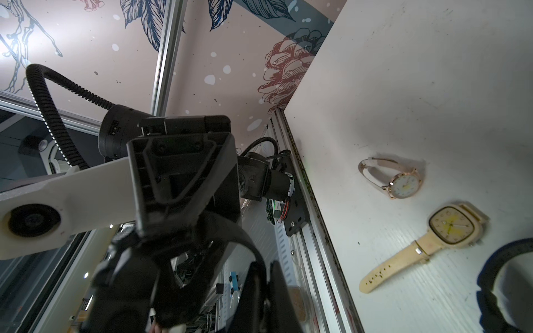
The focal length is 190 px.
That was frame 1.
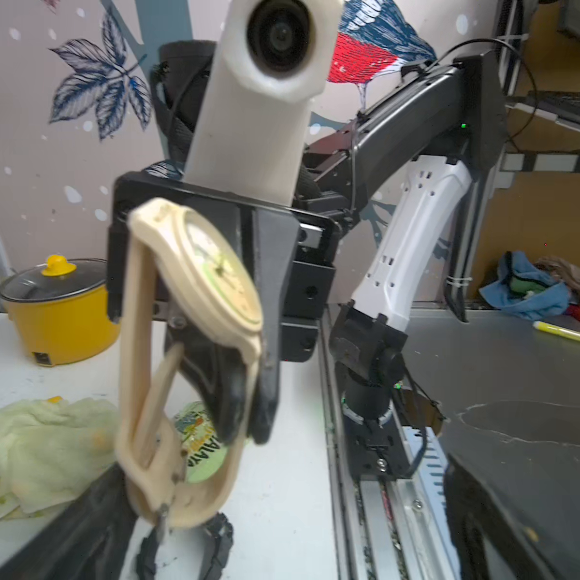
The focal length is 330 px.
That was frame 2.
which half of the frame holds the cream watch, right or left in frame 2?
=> left
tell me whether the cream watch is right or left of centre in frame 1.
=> right
